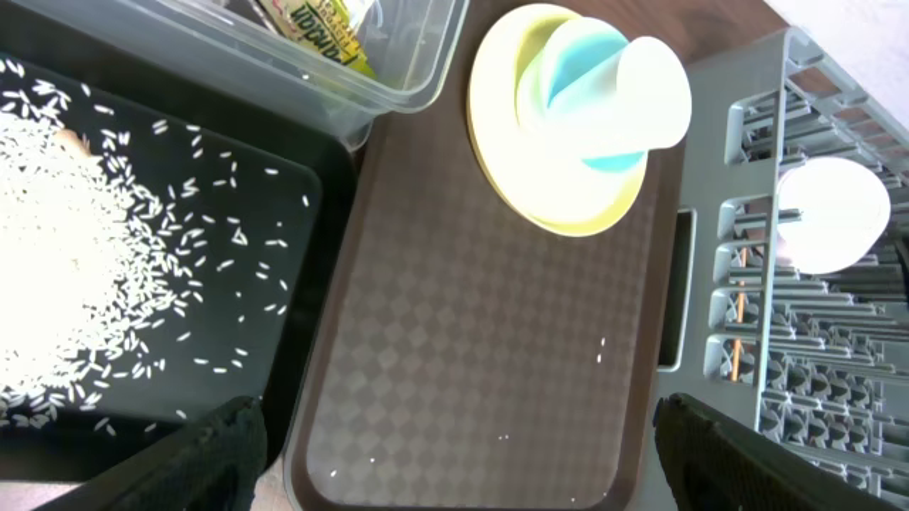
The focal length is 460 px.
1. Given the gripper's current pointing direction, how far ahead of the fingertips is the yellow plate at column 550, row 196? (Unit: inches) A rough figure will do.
11 in or so.
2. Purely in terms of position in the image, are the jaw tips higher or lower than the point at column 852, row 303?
In the image, the jaw tips appear lower than the point at column 852, row 303.
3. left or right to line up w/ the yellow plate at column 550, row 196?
The yellow plate at column 550, row 196? right.
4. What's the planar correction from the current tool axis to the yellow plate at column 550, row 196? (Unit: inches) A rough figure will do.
Move the gripper 3 in right and 2 in down.
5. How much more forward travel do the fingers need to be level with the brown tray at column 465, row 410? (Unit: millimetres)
Something like 176 mm.
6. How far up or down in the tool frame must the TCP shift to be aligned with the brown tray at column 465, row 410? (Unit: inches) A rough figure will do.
The gripper's vertical error to the brown tray at column 465, row 410, expressed in its own frame, is 7 in down.
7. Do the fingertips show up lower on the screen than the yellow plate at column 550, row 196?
Yes.
